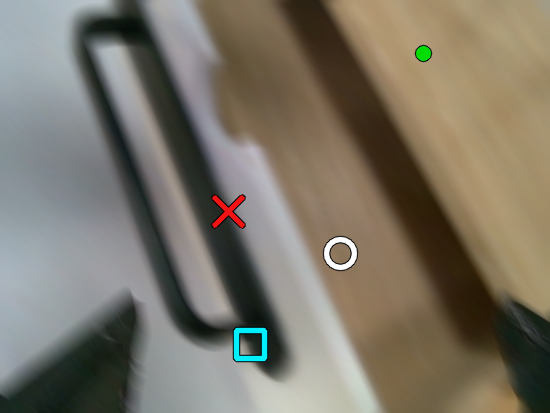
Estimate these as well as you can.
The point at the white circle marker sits 27.0 cm from the camera.
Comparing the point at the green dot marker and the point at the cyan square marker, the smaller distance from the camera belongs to the point at the cyan square marker.
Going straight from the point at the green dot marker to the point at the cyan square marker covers 19.4 cm.
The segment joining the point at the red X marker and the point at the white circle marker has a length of 10.6 cm.
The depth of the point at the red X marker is 18.8 cm.
